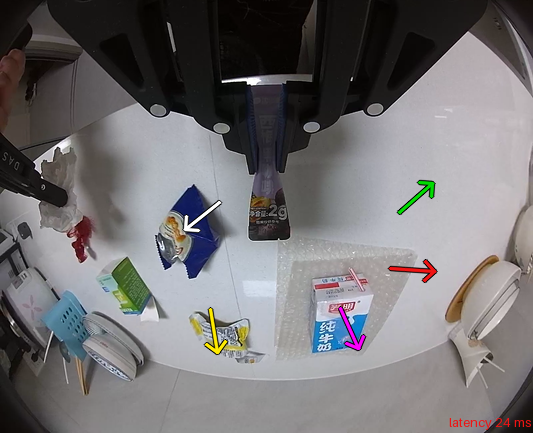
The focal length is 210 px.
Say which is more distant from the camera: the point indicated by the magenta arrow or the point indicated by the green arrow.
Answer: the point indicated by the magenta arrow
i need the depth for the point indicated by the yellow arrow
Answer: 318 mm
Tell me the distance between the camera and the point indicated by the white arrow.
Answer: 174 mm
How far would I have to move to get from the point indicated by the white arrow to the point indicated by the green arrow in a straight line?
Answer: 273 mm
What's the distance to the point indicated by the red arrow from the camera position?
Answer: 230 mm
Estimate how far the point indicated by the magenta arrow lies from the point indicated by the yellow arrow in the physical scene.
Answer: 269 mm
